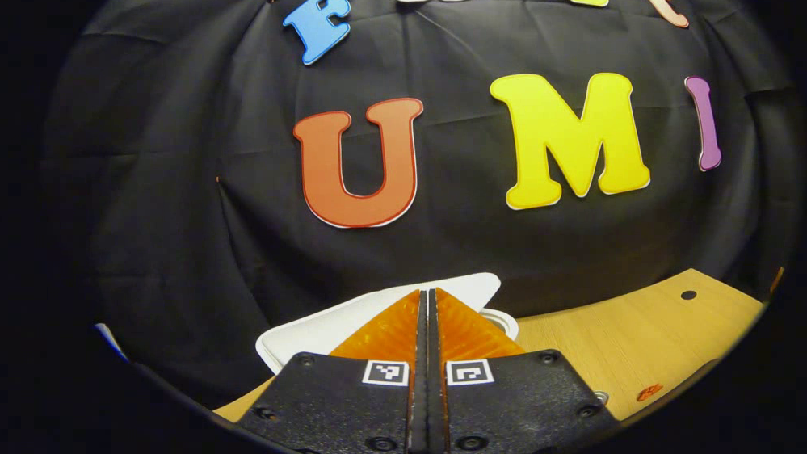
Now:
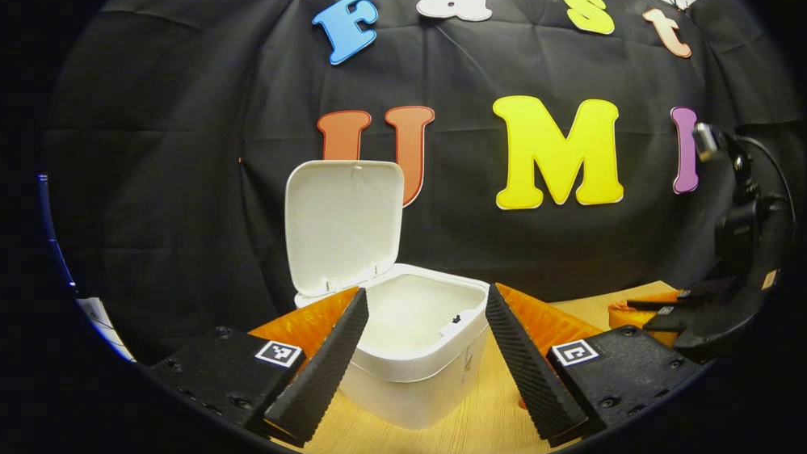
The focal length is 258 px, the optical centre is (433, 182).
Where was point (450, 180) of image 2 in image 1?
[449, 180]
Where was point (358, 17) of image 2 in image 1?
[329, 12]
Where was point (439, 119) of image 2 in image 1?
[428, 110]
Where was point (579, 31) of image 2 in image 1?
[573, 4]
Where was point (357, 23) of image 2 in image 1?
[329, 18]
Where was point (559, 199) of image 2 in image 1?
[580, 191]
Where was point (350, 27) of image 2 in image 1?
[322, 24]
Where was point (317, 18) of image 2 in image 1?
[287, 20]
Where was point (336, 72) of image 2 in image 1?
[310, 72]
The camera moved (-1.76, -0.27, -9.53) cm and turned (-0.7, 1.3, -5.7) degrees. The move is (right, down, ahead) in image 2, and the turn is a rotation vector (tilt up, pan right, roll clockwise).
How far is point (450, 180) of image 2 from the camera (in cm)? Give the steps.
Match in image 1: (449, 180)
Lens distortion: small
Corrected for the turn = (449, 180) rotated by (0.7, -1.3, 5.7) degrees = (443, 178)
Disparity in x = 443 - 450 = -7 px, too small to triangulate
Depth by eye: about 59.0 cm
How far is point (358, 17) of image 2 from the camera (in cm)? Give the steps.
Match in image 1: (329, 12)
Lens distortion: too large to triangulate
Depth by eye: about 63.2 cm
